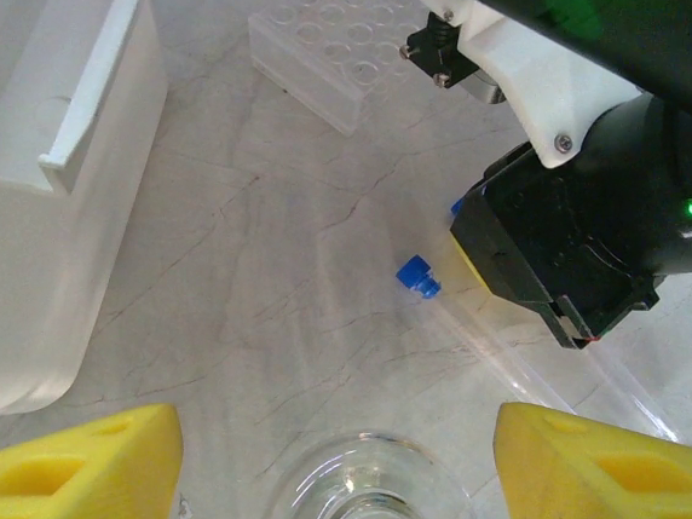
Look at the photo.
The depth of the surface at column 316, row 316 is 23 cm.
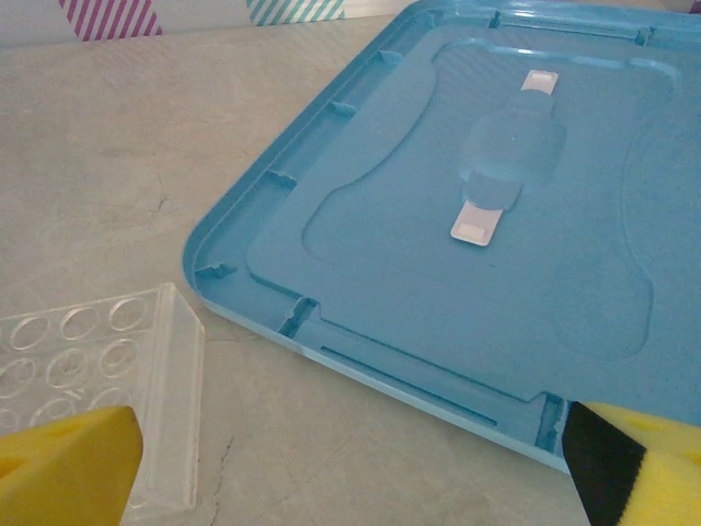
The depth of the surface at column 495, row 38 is 32 cm.
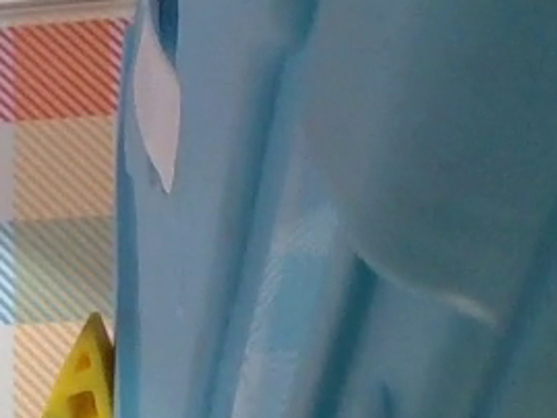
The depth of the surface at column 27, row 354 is 66 cm.
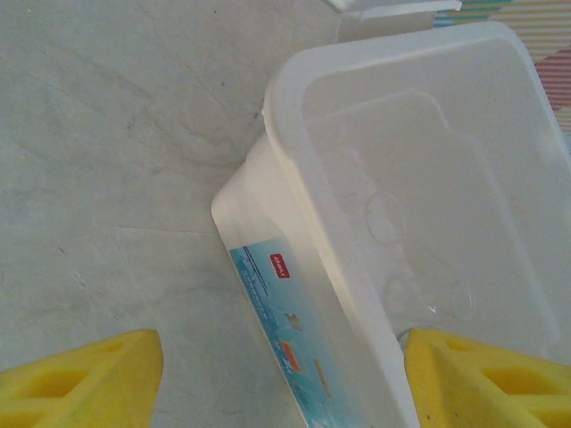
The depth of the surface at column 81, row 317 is 24 cm.
